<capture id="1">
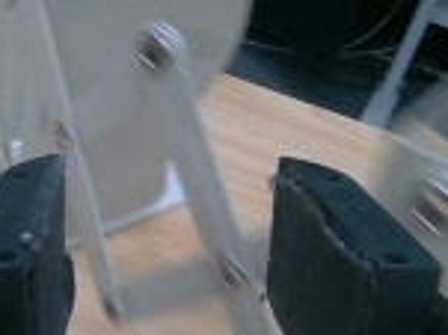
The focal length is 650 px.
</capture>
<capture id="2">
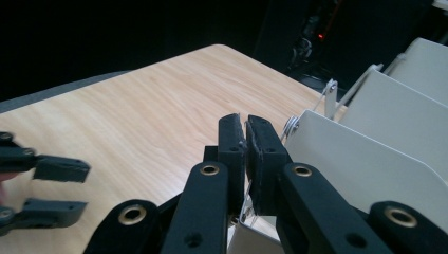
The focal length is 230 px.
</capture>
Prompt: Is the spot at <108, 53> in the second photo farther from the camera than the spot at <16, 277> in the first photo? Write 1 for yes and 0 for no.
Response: 1

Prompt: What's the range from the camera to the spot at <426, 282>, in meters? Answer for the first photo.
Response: 0.076 m

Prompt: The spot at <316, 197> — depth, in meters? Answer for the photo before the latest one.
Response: 0.093 m

